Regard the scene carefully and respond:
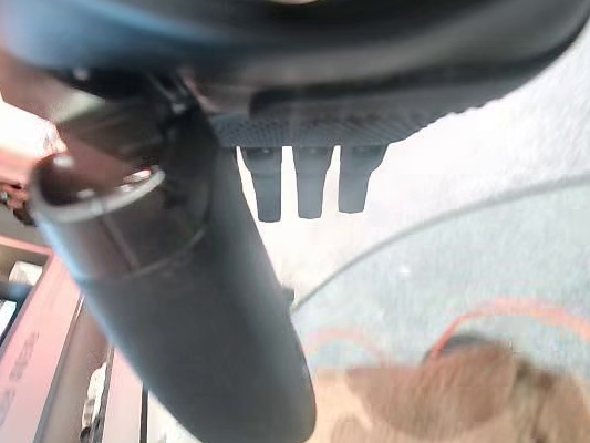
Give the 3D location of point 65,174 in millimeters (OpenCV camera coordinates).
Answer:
(-35, -7, 50)

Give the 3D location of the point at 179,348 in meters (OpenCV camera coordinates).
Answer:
(-0.022, 0.025, 0.062)

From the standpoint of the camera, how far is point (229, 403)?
7.4 centimetres

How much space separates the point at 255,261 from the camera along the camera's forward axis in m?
0.064

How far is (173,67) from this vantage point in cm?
4.8

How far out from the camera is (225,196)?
0.187 ft

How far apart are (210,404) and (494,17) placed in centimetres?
8.8

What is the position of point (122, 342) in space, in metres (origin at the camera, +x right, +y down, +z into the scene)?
(-0.033, 0.023, 0.060)

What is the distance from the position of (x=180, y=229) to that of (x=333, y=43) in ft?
0.114

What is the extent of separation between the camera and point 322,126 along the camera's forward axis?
0.067m

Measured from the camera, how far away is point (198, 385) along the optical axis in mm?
69

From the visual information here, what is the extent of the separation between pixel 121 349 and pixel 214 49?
55mm

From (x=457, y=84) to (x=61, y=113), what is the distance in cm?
6.1

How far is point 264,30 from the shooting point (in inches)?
1.79

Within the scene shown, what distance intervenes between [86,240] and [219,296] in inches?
0.91

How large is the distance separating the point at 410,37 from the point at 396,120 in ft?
0.060

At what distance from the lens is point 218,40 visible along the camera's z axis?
4.5 centimetres

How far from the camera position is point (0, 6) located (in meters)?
0.040
